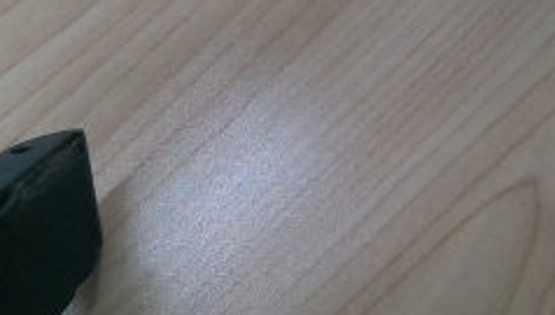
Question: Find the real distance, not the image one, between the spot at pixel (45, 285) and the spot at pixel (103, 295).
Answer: 2.3 cm

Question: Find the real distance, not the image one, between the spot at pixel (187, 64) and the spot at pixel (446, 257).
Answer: 6.9 cm

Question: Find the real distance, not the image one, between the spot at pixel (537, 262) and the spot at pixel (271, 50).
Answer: 7.1 cm

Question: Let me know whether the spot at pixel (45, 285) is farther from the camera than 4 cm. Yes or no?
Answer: Yes

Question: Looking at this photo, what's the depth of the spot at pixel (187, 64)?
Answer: 11.5 cm

